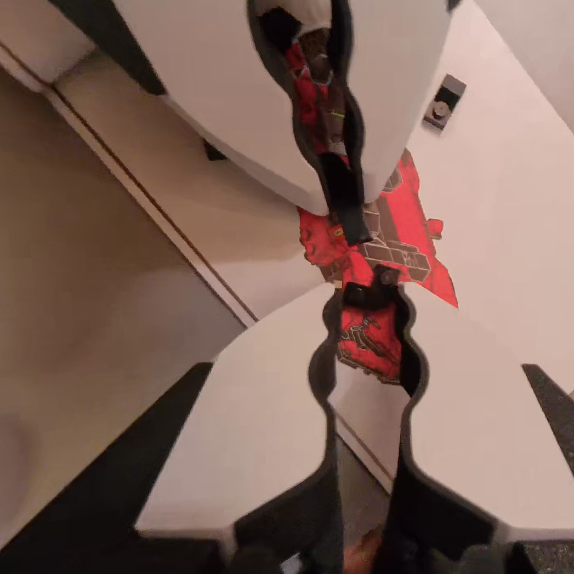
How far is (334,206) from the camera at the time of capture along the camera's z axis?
14.1cm

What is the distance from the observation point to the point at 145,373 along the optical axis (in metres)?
0.155

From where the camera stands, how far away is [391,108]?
10.8 cm

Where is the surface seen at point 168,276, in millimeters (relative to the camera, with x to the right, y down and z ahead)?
(-36, -3, 155)

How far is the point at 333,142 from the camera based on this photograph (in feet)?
0.479

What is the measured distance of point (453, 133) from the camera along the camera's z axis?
0.470 ft

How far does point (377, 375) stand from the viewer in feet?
0.476

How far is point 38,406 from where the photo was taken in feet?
0.521

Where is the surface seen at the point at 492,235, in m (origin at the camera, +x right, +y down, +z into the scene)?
(0.071, -0.018, 0.141)

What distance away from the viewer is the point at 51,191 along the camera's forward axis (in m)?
0.159

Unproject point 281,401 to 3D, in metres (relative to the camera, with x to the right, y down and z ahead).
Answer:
(0.000, 0.022, 0.085)

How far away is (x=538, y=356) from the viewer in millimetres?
138
